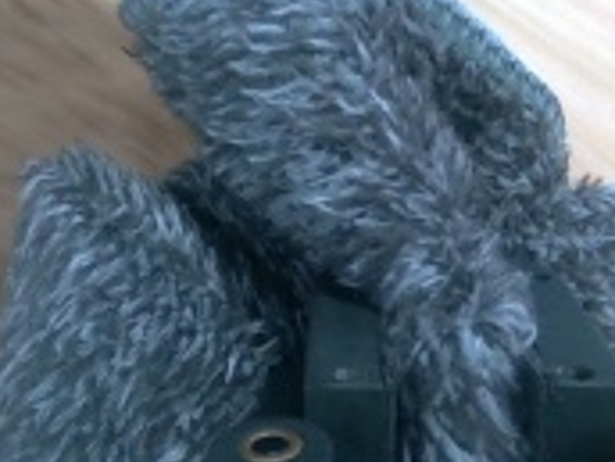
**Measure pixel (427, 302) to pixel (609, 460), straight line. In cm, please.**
It's about 2.6 centimetres.

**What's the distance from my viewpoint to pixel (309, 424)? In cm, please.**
I'd estimate 7.4 centimetres.

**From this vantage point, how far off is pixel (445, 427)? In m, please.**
Estimated at 0.080 metres.

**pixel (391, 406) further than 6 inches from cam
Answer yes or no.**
no

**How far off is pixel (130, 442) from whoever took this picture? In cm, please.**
Looks like 9.1 centimetres.

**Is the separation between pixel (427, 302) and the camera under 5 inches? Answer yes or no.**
yes

